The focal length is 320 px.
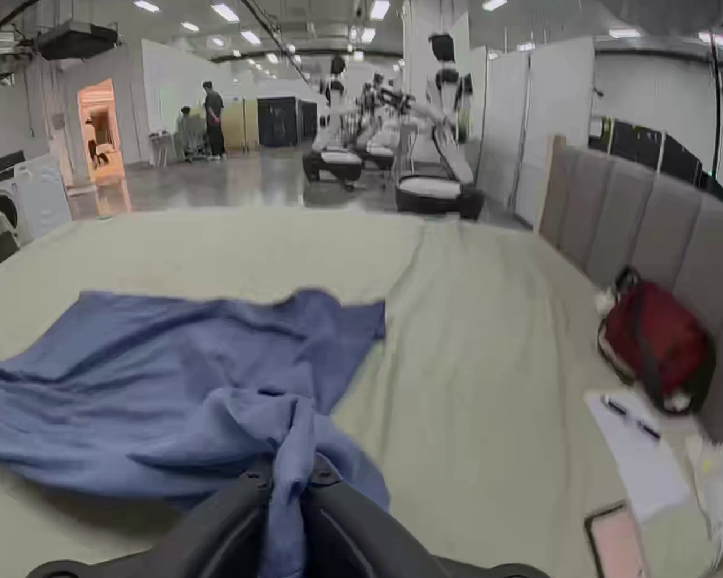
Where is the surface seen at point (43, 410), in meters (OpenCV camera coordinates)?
(-0.386, 0.144, 0.234)

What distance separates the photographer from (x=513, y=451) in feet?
1.049

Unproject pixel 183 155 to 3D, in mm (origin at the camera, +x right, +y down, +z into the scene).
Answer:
(-3555, -2939, 5641)

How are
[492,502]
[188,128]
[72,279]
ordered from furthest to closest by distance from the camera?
[188,128]
[72,279]
[492,502]

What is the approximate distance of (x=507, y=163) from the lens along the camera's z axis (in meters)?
3.176

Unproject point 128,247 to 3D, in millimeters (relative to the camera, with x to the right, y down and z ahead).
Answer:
(-637, -136, 722)

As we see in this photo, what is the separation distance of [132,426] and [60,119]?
27.877 ft

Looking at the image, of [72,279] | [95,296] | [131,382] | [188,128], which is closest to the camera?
[131,382]

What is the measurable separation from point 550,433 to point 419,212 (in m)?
2.261

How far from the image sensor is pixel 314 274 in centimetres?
63.3

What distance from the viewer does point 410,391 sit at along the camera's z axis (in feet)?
1.270

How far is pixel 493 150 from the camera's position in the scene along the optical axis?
3436mm

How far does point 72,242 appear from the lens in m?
0.771

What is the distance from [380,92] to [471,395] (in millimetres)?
2295

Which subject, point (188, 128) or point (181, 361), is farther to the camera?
point (188, 128)

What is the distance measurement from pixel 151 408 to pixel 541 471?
0.456 m

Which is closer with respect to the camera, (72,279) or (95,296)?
(95,296)

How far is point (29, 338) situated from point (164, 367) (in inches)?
13.37

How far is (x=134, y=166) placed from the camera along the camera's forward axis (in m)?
5.486

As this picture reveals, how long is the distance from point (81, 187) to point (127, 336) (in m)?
6.875

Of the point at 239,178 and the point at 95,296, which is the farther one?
the point at 239,178

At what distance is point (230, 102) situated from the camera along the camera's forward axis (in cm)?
642.2

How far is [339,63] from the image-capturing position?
3.207 metres
